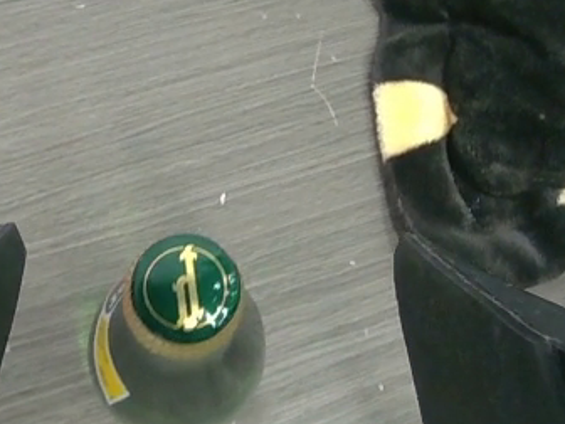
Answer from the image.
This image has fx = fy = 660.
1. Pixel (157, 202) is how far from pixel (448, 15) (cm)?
Around 19.6 cm
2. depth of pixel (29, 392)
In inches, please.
Around 12.0 in
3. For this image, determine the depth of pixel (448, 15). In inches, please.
Around 15.0 in
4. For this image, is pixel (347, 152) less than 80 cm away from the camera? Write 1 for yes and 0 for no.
1
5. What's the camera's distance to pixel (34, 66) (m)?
Around 0.357 m
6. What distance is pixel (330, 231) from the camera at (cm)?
Around 35.6 cm
